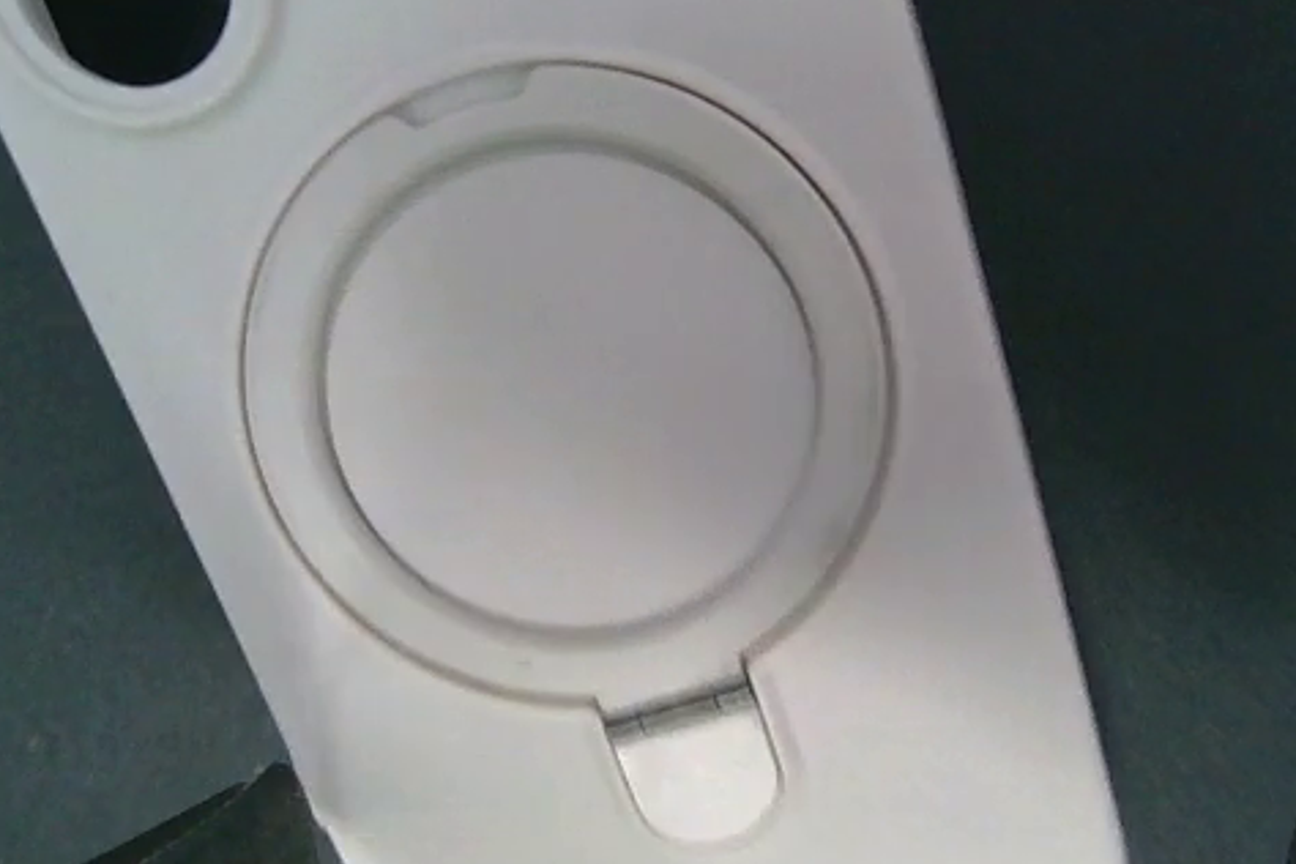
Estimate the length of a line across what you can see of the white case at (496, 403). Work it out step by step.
Actual span ≈ 7.6 cm
Edges: (170, 488), (978, 279)
Apparent span = sqrt((978 - 170)^2 + (488 - 279)^2) = 835 px
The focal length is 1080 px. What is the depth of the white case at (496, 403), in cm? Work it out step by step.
Distance = focal length * actual span / apparent span = 1080 * 7.6 / 835 = 9.8 cm
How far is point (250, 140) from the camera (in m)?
0.091
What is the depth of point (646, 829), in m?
0.110
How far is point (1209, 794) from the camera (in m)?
0.121
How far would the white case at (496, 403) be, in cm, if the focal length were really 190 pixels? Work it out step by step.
Distance = focal length * actual span / apparent span = 190 * 7.6 / 835 = 1.7 cm
